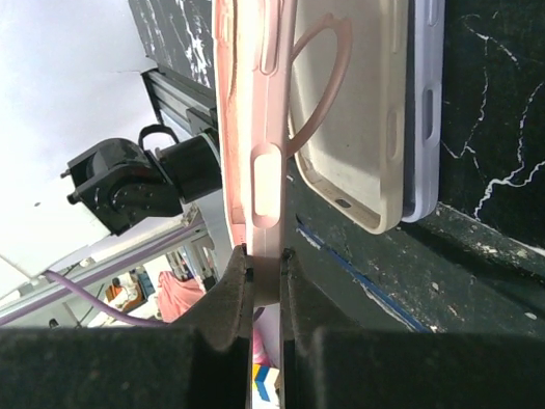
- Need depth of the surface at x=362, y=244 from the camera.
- 26.2 cm
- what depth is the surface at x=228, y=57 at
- 15.7 cm
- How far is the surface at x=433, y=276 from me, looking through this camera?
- 21.0 cm
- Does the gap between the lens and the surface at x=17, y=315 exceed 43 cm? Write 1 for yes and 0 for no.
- 1
